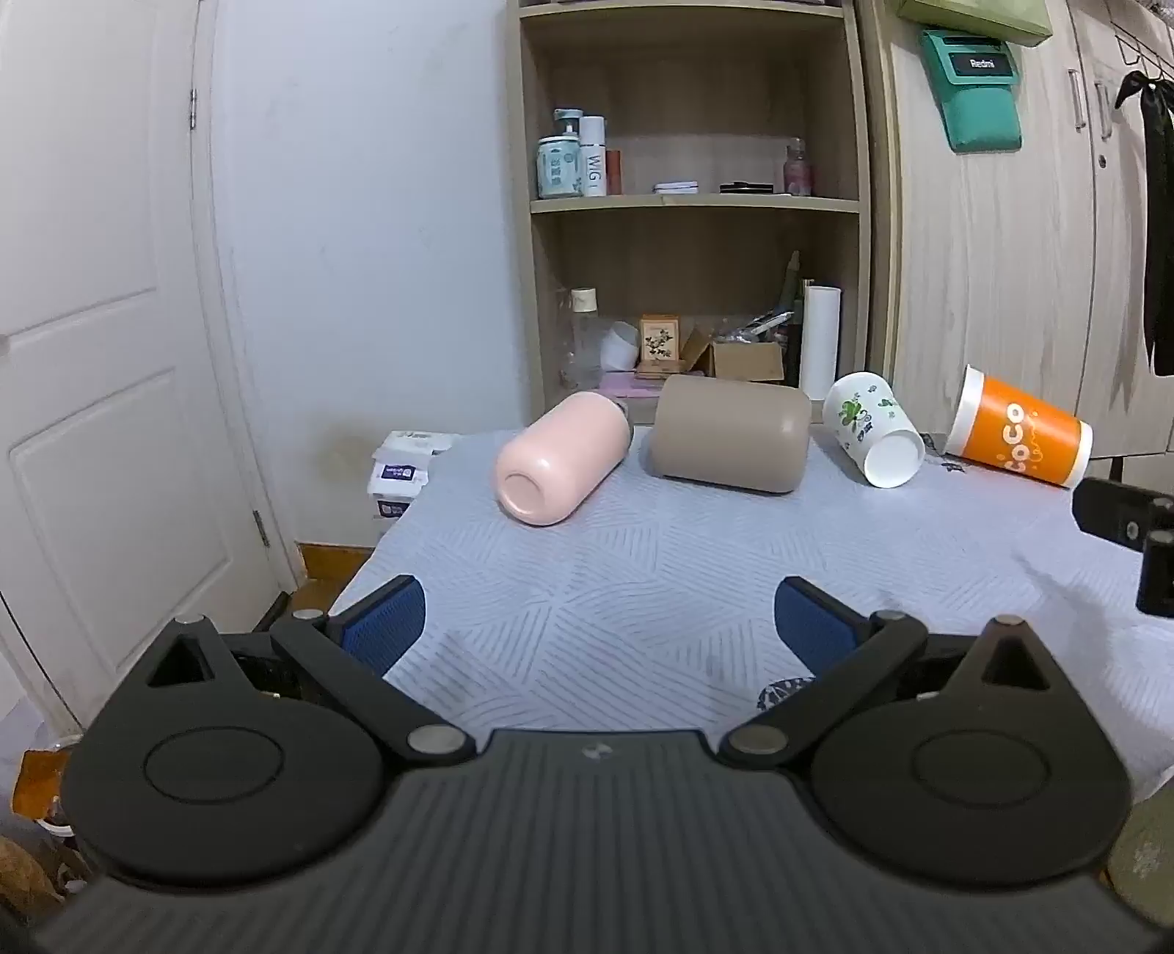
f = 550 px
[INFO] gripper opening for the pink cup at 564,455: 2.3 in.
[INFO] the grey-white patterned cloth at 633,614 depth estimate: 10.7 in.
